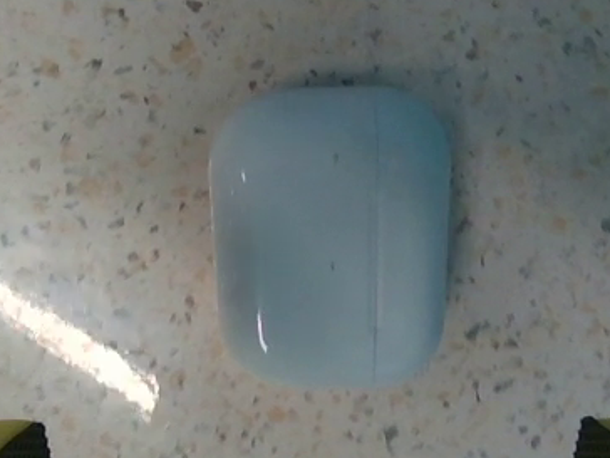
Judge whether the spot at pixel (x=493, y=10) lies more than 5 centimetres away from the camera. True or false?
True
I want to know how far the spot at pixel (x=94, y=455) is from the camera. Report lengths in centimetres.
Looks like 15.4 centimetres.
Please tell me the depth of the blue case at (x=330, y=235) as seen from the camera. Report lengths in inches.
About 4.6 inches from the camera.
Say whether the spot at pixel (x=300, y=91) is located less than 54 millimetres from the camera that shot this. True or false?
False
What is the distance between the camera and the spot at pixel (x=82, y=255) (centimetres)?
Maybe 13.8 centimetres.
